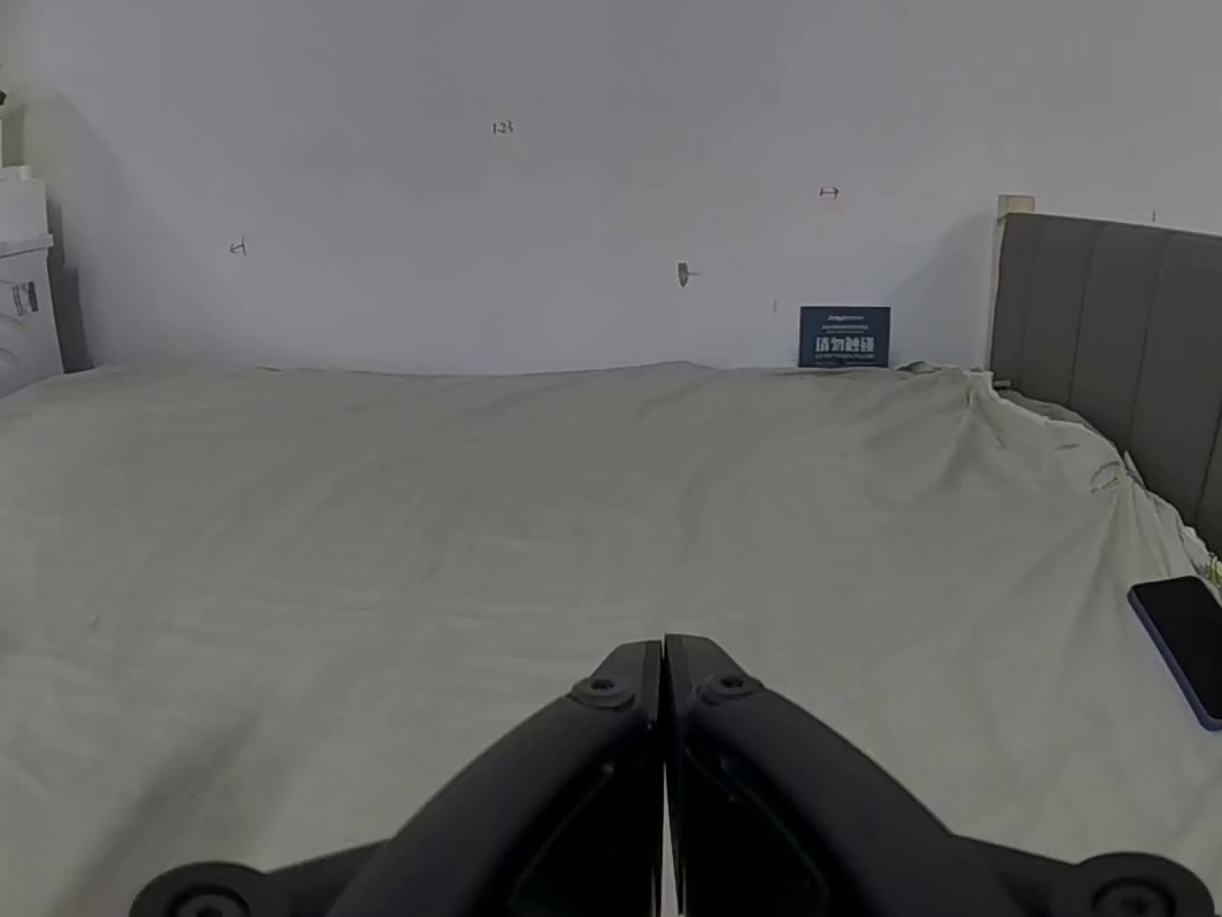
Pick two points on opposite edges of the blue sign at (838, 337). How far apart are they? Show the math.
True size ≈ 17.5 cm
Opposite edges: (799, 337), (888, 337)
Size in the image = 888 − 799 = 89 px
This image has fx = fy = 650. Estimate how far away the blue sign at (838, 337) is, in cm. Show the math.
Distance = focal length × true size / size in the image = 650 × 17.5 / 89 = 127.8 cm
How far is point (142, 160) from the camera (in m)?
1.172
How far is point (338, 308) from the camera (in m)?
1.241
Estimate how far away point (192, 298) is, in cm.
125.0
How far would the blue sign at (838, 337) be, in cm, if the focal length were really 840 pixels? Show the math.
Distance = focal length × true size / size in the image = 840 × 17.5 / 89 = 165.2 cm
